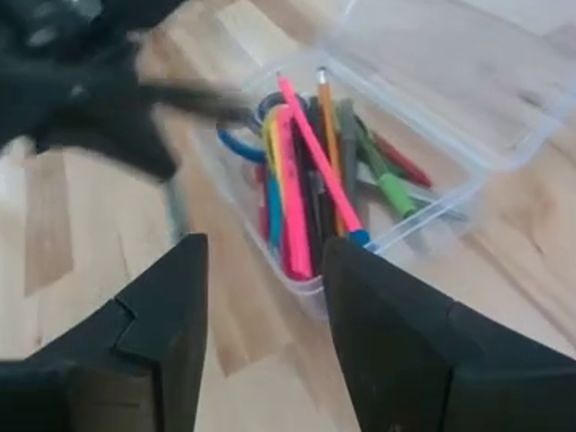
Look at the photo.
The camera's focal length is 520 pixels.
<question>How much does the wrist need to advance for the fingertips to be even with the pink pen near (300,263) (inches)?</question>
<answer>6 in</answer>
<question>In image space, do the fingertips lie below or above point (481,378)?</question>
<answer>above</answer>
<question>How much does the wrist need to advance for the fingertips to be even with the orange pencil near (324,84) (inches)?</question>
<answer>12 in</answer>
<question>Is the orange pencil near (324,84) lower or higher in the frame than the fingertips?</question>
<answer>higher</answer>
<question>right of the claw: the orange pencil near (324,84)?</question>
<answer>yes</answer>
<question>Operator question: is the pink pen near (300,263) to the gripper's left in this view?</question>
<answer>no</answer>
